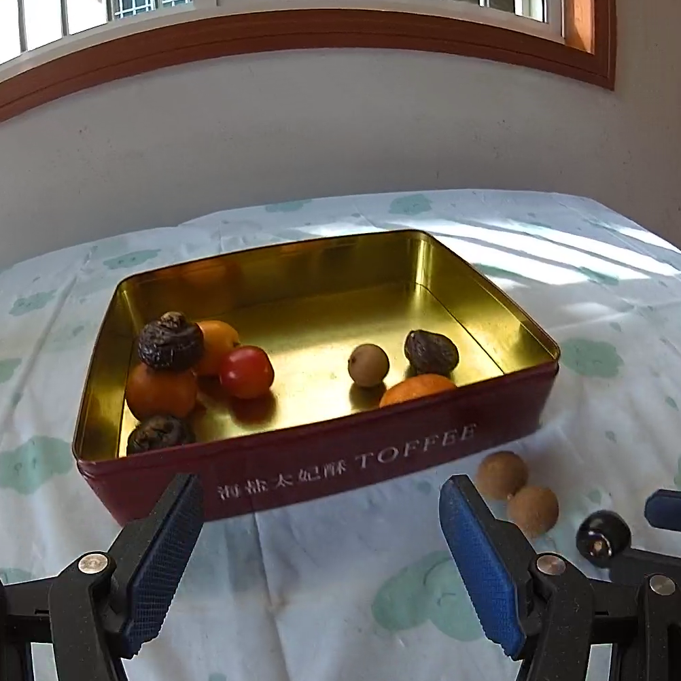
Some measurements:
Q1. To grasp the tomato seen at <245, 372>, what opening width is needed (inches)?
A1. roughly 1.2 inches

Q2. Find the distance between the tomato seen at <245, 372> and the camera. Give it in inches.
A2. The camera is 9.0 inches from the tomato seen at <245, 372>.

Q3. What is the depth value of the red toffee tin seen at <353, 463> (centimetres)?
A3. It's about 17.9 centimetres away.

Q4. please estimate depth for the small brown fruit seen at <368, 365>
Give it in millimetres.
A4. 235 millimetres from the camera.

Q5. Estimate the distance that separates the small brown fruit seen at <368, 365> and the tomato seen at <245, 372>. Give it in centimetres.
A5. Just about 6.8 centimetres.

